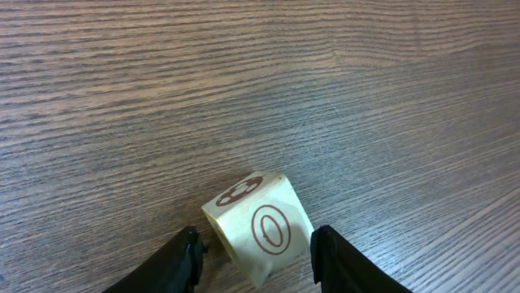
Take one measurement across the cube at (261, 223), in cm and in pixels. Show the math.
Physical span ≈ 3.6 cm
Opposite edges: (237, 184), (288, 264)
Span in pixels = √((288 - 237)² + (264 - 184)²) = 95 px
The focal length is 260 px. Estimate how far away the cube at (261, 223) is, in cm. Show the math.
Depth = focal length × physical span / span in pixels = 260 × 3.6 / 95 = 9.9 cm
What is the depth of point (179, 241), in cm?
7.9
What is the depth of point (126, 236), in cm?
10.3
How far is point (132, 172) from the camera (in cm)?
10.5
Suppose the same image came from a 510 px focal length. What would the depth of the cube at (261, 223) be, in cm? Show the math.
Depth = focal length × physical span / span in pixels = 510 × 3.6 / 95 = 19.3 cm
